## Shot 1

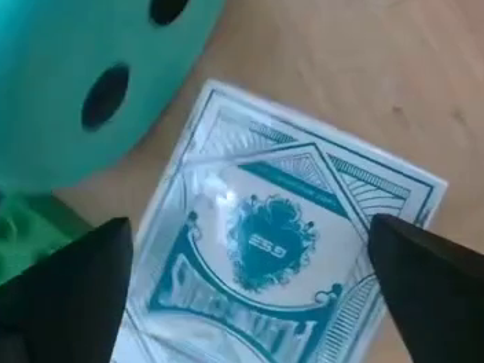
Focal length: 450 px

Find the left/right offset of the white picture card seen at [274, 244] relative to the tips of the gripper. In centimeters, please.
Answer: 0.8 centimeters right, more or less.
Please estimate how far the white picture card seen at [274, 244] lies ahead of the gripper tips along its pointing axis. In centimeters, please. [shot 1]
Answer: The white picture card seen at [274, 244]: 1.0 centimeters.
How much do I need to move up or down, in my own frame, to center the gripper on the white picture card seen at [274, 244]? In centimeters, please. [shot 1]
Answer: 1.0 centimeters down in the wrist view.
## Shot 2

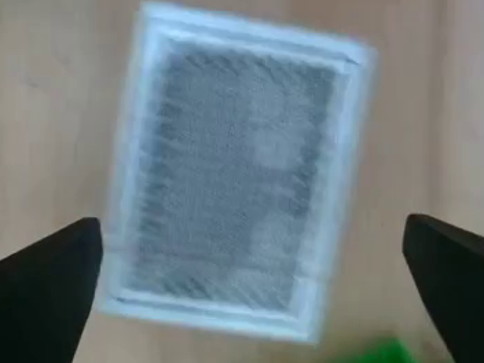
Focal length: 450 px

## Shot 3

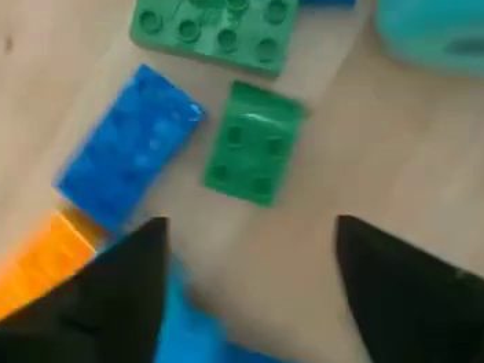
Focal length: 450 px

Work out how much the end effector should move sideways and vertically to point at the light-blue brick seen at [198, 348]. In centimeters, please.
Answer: 1.4 centimeters left and 8.4 centimeters down in the tool frame.
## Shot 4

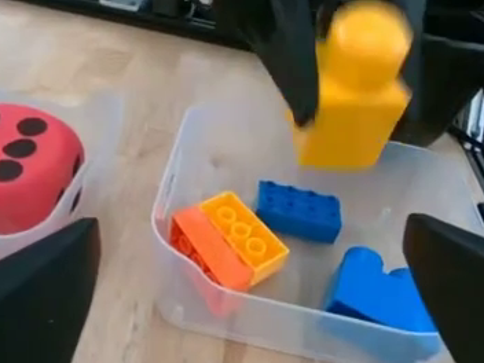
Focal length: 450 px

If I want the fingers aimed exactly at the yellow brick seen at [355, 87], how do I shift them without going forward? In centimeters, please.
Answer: Approximately 3.9 centimeters right and 2.5 centimeters up.
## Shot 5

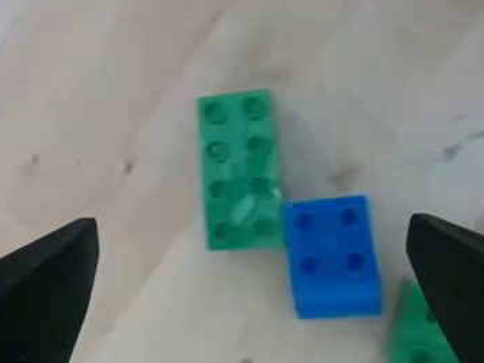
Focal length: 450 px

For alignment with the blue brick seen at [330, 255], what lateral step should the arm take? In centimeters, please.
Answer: 3.4 centimeters right.
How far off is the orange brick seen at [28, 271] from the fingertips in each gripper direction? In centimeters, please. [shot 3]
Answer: It's 8.6 centimeters left, 5.6 centimeters down and 6.2 centimeters forward.
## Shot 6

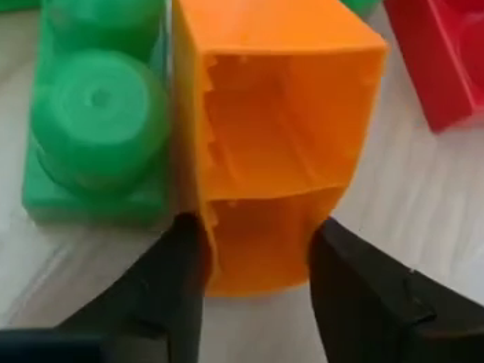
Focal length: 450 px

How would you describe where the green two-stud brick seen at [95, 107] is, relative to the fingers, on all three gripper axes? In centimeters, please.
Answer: 3.0 centimeters left, 3.5 centimeters up and 1.8 centimeters back to reach the green two-stud brick seen at [95, 107].
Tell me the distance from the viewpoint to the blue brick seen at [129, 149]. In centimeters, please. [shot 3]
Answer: 18.2 centimeters or so.
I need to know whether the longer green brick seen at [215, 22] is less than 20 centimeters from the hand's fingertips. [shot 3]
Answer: Yes
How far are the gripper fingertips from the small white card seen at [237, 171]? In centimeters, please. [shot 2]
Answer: It measures 4.2 centimeters.
